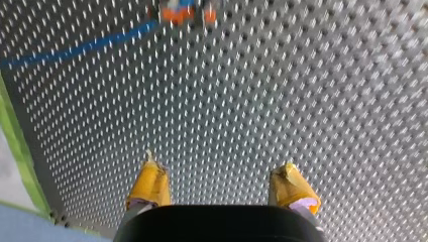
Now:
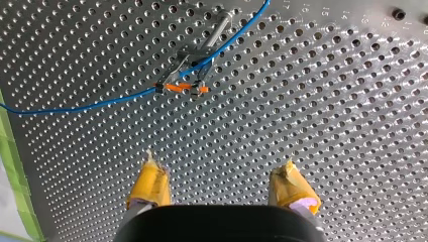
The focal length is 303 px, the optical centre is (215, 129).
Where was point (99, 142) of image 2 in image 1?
[99, 107]
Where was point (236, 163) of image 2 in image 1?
[247, 130]
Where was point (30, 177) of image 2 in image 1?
[32, 146]
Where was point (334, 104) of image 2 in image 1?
[361, 59]
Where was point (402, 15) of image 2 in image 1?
out of view
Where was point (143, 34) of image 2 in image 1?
out of view
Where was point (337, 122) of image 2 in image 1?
[363, 81]
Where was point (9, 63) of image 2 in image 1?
out of view
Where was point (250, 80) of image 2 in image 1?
[265, 31]
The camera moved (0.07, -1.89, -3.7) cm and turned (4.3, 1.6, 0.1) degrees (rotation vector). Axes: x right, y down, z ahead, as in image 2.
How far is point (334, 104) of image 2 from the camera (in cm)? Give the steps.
Same point in image 1: (361, 59)
Lens distortion: small
With the camera's turn undone = (361, 59) rotated by (-4.3, -1.6, -0.1) degrees = (349, 83)
Parallax in y = 83 - 104 = -21 px
Pixels from centre = 83 - 129 = -46 px
Depth = (focal length * move down - pixels from centre * move ahead) / parallax = (303 * (-1.89) - (-46) * (-3.7)) / (-21) = (-572.67 - 170.2) / (-21) = -742.87 / (-21) = 35.4 cm
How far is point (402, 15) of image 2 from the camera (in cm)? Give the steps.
Same point in image 1: out of view, so can't triangulate
Depth: about 29.5 cm
